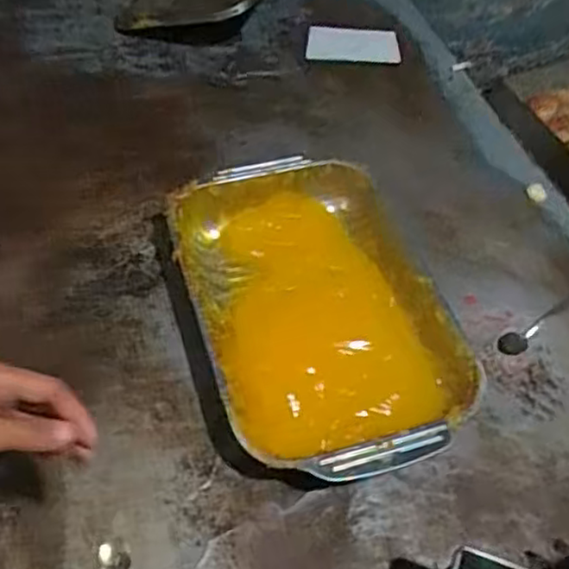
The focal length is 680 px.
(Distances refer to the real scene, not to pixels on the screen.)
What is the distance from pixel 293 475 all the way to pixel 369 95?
0.606 metres

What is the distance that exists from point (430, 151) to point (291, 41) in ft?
1.012

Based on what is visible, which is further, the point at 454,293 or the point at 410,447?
the point at 454,293

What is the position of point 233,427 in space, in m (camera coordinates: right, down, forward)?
(-0.049, 0.139, 0.660)

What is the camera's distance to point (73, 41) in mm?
1132

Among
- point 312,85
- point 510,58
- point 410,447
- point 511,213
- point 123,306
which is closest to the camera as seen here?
point 410,447

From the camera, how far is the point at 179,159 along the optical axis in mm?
986

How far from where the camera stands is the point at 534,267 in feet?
2.924

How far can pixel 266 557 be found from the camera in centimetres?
65.4

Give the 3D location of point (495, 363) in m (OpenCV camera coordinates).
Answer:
(0.246, 0.092, 0.802)

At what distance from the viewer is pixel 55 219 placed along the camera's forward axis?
90.8cm

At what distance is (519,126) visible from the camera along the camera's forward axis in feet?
6.255

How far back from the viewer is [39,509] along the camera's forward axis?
2.181ft

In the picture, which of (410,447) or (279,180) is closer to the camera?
(410,447)

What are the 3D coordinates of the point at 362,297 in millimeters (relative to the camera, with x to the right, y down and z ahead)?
(88, 15, 777)

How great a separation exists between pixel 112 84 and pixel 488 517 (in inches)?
33.49

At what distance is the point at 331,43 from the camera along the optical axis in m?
1.118

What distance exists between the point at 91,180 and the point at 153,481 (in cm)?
45.6

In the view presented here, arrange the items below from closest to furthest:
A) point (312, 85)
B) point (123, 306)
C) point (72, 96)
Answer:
point (123, 306) < point (312, 85) < point (72, 96)

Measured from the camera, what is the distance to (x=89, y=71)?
3.661 feet

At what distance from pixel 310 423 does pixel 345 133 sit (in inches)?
19.09

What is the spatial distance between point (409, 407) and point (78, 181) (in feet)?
1.820

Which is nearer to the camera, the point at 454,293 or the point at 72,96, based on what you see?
the point at 454,293
